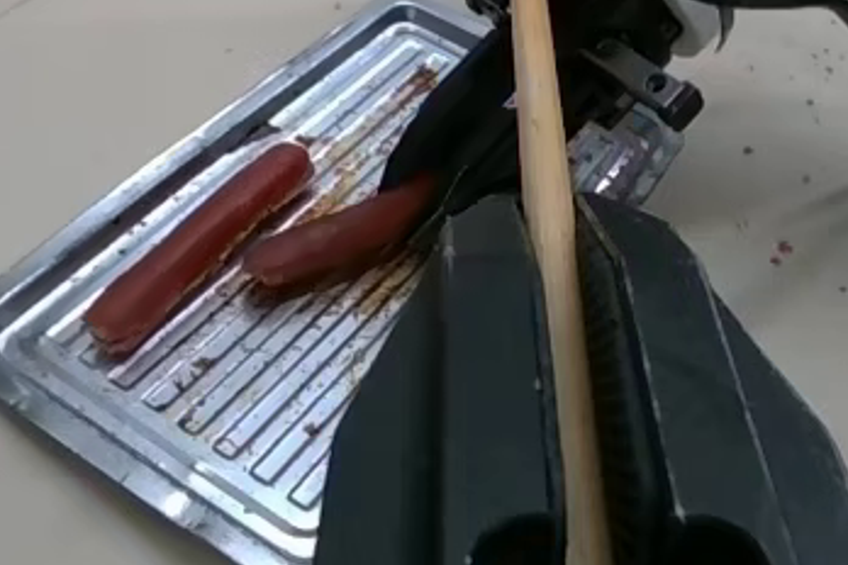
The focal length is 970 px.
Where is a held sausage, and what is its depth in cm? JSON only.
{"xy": [337, 242], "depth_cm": 29.9}
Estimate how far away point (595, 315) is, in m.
0.08
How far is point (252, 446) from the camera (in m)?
0.26
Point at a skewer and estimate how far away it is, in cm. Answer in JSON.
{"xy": [544, 215], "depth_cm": 9.4}
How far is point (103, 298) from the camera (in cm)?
27.9
